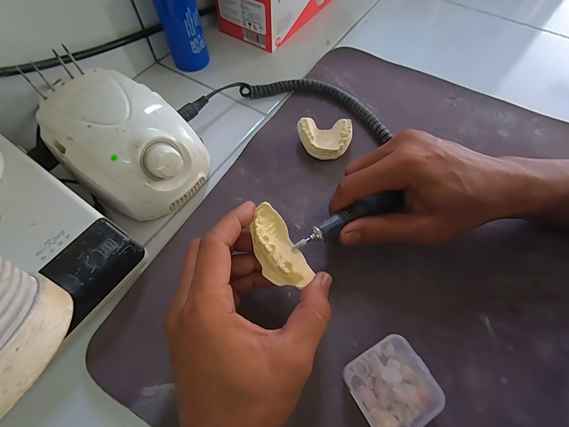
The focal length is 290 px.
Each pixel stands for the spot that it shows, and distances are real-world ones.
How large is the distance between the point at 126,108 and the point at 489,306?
0.36m

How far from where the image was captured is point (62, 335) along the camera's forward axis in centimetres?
10.1

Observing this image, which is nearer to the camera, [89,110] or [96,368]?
[96,368]

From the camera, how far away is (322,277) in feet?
0.69

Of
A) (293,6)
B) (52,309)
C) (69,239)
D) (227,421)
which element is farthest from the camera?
(293,6)

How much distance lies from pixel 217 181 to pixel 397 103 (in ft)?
0.82

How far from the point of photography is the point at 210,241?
18.9 centimetres

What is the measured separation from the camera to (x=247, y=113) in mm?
368

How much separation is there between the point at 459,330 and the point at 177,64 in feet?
1.49

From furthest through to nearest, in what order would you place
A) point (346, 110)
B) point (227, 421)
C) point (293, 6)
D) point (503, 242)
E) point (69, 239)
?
point (293, 6) → point (346, 110) → point (503, 242) → point (69, 239) → point (227, 421)

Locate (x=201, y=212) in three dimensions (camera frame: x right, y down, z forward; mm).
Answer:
(-86, -1, 296)

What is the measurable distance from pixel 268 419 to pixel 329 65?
416 mm

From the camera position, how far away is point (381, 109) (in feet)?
1.20

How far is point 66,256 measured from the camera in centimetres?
20.2

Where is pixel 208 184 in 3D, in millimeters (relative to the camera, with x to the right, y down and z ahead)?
(-84, -32, 314)

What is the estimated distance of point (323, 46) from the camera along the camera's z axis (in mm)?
433

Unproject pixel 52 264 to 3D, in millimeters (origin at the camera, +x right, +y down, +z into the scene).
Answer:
(-160, 35, 197)

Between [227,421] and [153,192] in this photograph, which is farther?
[153,192]

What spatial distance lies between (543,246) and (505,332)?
0.320ft

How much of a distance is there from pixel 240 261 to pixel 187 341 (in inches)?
3.04

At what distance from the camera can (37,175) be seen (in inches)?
9.01

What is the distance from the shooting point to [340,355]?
0.23 metres

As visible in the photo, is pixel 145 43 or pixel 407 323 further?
pixel 145 43
